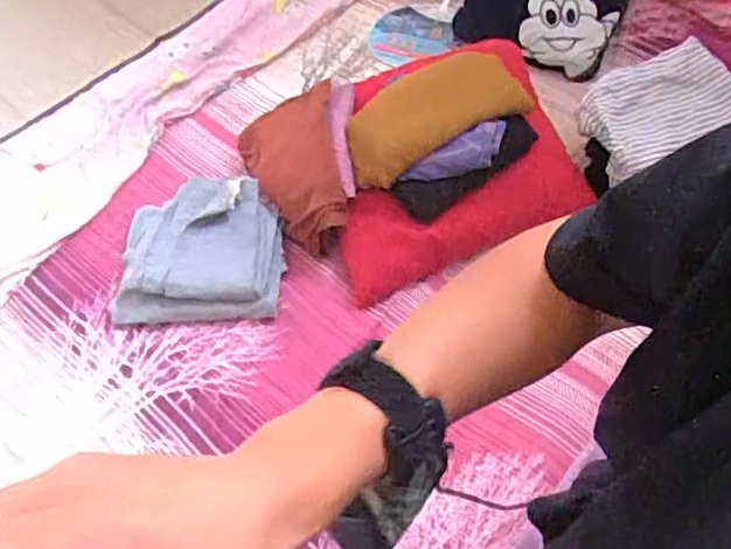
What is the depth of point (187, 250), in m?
1.073
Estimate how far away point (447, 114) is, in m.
1.057
